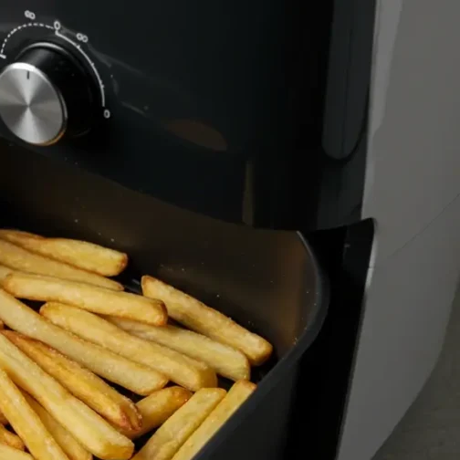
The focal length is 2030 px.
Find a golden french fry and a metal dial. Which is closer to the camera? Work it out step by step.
Golden french fry: pixel (67, 341), depth ≈ 79.1 cm
Metal dial: pixel (44, 95), depth ≈ 69.6 cm
Depths: 69.6 < 79.1
Closer: metal dial
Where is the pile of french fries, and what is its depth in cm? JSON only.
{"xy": [15, 363], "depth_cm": 77.6}
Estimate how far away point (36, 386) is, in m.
0.766
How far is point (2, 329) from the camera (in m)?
0.811
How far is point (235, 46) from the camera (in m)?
0.660
